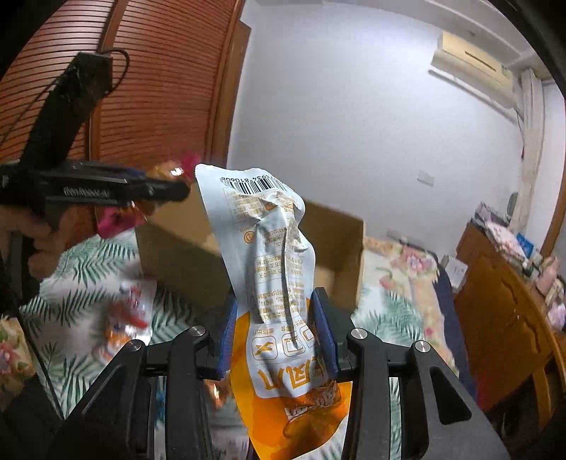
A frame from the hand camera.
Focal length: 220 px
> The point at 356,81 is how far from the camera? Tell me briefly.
The point at 356,81 sits about 1476 millimetres away.
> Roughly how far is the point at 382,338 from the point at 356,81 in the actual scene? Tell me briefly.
Looks like 2000 millimetres.
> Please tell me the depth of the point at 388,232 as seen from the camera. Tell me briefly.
It's 1922 millimetres away.
